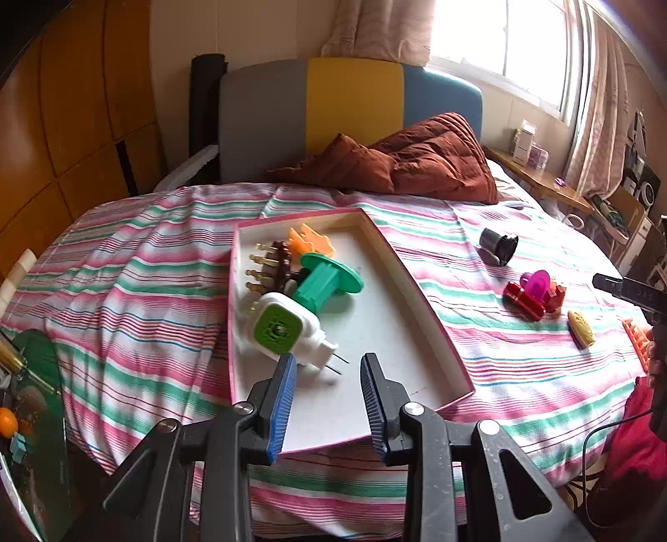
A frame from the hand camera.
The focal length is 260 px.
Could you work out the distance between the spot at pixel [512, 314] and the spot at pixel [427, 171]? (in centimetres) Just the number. 32.6
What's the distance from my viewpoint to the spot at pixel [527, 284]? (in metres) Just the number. 0.282
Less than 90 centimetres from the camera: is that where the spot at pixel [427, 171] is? Yes
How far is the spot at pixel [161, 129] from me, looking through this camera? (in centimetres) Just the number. 99.9
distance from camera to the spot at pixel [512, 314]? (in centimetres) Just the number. 27.8
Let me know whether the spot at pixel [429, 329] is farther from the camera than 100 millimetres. Yes
